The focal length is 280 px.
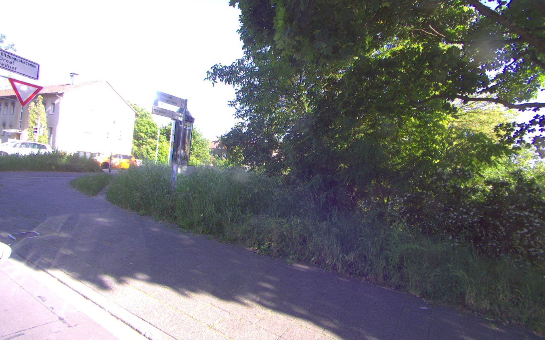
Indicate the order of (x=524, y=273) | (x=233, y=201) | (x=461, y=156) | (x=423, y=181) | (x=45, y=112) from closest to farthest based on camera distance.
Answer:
(x=524, y=273) → (x=233, y=201) → (x=423, y=181) → (x=461, y=156) → (x=45, y=112)

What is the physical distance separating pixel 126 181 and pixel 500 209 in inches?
383

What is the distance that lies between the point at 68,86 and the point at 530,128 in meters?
46.8

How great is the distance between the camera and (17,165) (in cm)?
1197

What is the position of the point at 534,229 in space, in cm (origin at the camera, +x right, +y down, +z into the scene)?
(493, 95, 529)

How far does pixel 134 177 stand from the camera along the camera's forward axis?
783cm

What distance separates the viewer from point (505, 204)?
21.2 ft

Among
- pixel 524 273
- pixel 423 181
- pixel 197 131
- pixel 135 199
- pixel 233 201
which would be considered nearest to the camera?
pixel 524 273

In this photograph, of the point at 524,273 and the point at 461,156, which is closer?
the point at 524,273

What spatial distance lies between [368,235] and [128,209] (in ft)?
19.6

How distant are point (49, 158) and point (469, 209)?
16478mm

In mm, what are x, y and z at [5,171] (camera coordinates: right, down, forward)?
(-11055, -240, 11540)

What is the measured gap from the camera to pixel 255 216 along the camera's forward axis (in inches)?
253

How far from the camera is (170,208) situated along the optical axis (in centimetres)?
675

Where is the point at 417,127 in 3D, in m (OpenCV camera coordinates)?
(6.45, -2.15, 12.59)

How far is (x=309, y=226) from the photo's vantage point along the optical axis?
5443mm

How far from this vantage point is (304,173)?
8099mm

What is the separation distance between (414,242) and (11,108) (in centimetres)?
5136

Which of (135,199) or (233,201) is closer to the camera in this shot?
(233,201)

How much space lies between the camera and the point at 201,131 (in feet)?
143

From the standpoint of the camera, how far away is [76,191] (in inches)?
352

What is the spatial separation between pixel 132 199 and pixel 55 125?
33621mm

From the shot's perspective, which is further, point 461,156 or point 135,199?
point 461,156
